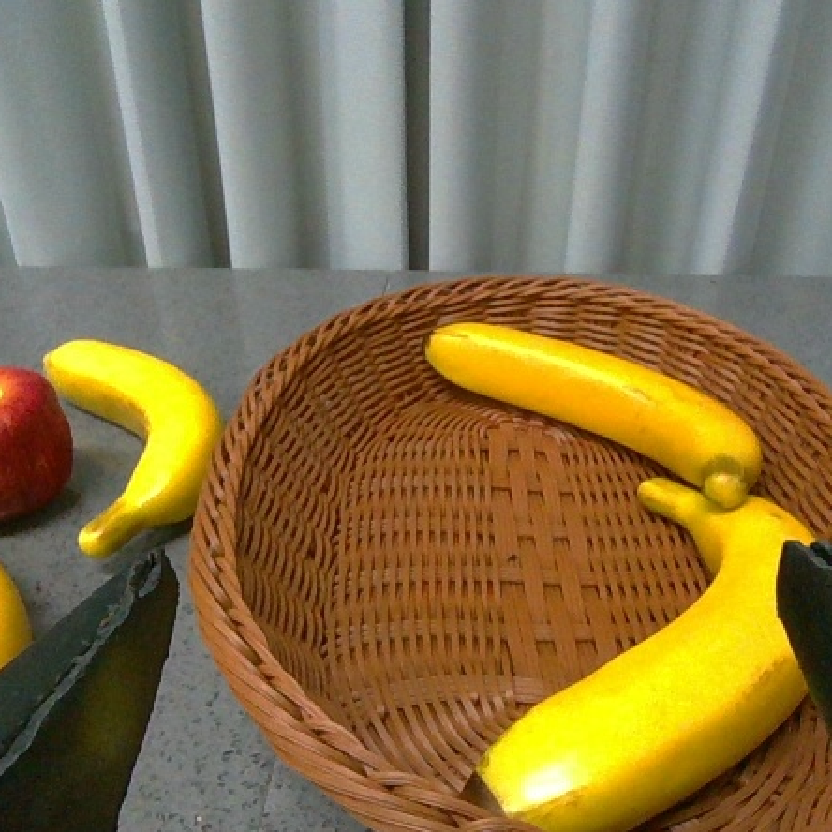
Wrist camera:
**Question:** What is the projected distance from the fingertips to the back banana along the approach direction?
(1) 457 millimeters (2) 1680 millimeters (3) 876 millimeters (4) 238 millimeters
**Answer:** 4

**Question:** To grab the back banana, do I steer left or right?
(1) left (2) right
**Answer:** 2

